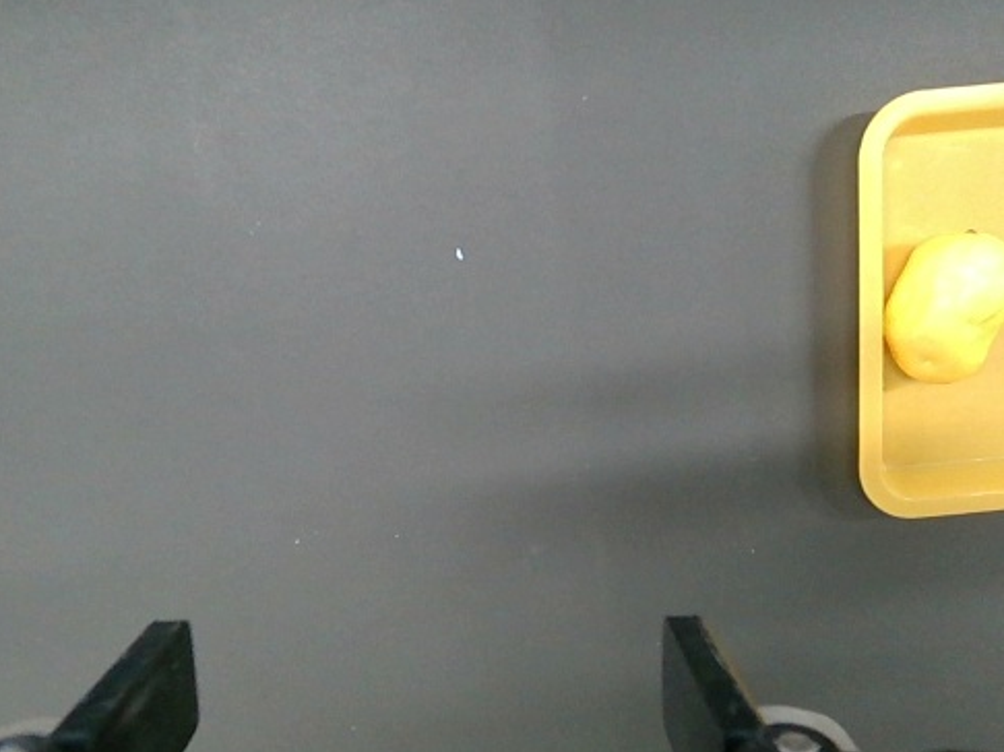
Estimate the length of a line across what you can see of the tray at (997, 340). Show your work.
True size ≈ 26.0 cm
Edge pixels: (997, 85), (997, 509)
Apparent size = 509 − 85 = 424 px
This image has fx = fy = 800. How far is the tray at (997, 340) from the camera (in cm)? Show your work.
Depth = focal length × true size / apparent size = 800 × 26.0 / 424 = 49.1 cm
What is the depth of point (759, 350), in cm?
51.0
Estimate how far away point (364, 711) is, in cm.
55.4
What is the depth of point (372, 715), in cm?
55.5
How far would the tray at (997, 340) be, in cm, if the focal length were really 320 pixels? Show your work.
Depth = focal length × true size / apparent size = 320 × 26.0 / 424 = 19.6 cm
